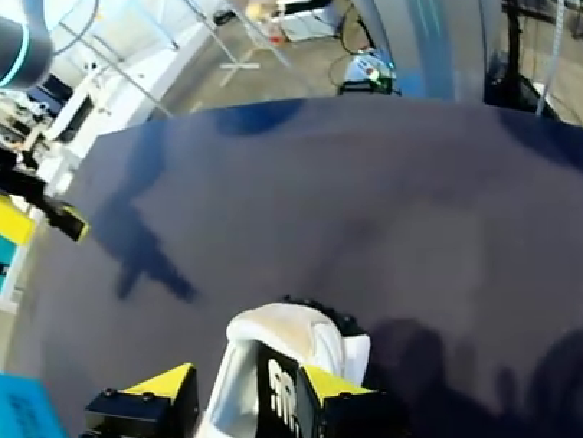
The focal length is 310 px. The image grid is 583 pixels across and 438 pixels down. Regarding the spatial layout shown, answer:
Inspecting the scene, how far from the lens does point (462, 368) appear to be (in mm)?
196

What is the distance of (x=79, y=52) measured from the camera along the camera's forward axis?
2.79m

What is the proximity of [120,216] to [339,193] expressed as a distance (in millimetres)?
394

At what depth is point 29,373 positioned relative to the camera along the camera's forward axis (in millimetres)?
429

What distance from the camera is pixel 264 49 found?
2058mm

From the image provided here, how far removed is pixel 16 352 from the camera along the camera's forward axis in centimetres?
49.7

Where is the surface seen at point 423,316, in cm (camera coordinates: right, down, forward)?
(11.3, 7.7, 22.9)

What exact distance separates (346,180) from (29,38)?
1.522 feet

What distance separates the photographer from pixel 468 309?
0.707 ft

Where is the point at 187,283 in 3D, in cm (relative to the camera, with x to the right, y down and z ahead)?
(-12.5, 7.7, 34.8)

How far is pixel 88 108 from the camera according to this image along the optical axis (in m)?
2.94

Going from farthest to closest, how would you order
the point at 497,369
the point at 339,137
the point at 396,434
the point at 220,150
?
1. the point at 220,150
2. the point at 339,137
3. the point at 497,369
4. the point at 396,434

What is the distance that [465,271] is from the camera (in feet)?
0.76

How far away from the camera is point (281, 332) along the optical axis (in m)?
0.16

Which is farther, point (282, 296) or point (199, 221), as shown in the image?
point (199, 221)

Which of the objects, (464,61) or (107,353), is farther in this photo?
(464,61)

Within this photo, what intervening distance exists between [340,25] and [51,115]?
339.2 cm

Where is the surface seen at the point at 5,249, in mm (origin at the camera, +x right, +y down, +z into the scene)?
(-1203, 95, 861)

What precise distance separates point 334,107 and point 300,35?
73.76 inches

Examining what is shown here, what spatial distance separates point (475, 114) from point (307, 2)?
189.5cm

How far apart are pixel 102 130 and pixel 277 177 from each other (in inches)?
110.43

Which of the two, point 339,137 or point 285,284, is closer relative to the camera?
point 285,284

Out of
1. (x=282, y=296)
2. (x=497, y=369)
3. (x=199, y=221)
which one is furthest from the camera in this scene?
(x=199, y=221)
